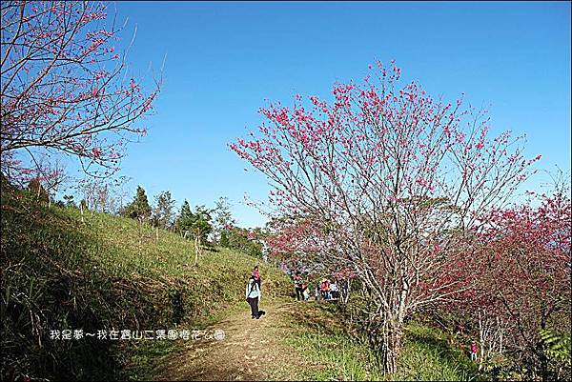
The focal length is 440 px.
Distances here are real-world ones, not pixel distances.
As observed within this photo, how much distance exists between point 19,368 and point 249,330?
3.90 m

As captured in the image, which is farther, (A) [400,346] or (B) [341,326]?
(B) [341,326]

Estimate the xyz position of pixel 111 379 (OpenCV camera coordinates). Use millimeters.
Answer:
(-2225, 2401, 5562)

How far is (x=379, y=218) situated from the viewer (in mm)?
5988

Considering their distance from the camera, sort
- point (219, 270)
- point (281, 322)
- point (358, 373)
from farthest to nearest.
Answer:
point (219, 270), point (281, 322), point (358, 373)

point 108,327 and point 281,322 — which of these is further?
point 281,322

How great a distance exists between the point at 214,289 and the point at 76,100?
7506 millimetres

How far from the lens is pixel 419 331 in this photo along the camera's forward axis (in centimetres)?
1112

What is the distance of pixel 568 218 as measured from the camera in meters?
5.84

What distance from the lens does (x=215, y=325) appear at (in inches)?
350

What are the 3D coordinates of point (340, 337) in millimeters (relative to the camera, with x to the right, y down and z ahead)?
(913, 2446, 7285)

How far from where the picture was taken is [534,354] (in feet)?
17.0

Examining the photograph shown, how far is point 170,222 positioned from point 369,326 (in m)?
18.0

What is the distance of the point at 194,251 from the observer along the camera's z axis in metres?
15.8

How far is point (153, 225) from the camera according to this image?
19875 millimetres

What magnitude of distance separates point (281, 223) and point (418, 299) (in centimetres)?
297

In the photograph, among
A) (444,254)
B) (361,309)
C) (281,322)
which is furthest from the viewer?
(361,309)

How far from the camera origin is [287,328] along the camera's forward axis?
8.04m

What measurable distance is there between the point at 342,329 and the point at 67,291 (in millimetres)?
4993

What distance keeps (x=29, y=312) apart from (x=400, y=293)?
4650 millimetres

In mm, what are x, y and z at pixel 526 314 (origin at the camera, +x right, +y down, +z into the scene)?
(3557, 1831, 6461)

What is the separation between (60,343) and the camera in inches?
215

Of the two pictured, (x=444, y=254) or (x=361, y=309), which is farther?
(x=361, y=309)
